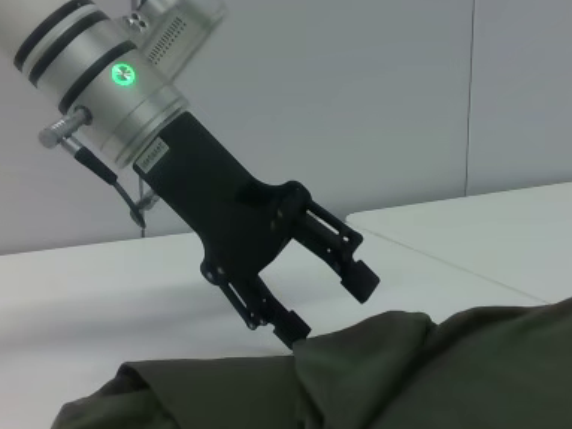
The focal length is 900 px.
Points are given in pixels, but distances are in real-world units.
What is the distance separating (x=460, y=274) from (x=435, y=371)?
234mm

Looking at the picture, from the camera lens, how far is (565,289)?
0.713 m

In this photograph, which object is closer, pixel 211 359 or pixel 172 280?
pixel 211 359

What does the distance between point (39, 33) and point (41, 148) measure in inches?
12.54

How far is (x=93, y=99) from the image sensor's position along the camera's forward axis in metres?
0.540

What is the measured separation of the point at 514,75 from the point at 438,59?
112mm

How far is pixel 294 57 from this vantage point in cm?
93.1

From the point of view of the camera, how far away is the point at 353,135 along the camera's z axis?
98.3 cm

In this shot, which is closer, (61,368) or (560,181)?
(61,368)

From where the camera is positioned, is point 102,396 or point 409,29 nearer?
point 102,396

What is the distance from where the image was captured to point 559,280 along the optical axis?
735 millimetres

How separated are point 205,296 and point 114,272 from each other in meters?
0.108

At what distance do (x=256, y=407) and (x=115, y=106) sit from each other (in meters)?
0.194

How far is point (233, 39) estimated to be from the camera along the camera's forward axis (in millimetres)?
898

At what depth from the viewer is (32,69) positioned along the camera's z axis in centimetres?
53.8

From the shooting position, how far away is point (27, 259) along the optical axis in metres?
0.823

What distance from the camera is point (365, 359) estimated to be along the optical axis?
53.9 cm

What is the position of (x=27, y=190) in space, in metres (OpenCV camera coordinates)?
(-0.237, -0.022, 0.842)

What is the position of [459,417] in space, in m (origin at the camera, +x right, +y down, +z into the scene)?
(0.090, 0.106, 0.475)

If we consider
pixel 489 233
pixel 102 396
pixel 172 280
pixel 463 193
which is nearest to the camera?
pixel 102 396

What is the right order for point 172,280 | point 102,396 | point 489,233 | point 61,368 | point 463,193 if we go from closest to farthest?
point 102,396
point 61,368
point 172,280
point 489,233
point 463,193

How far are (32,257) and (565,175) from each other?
2.159 ft

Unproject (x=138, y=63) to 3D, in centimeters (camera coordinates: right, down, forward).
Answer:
(-9.0, -9.2, 55.0)
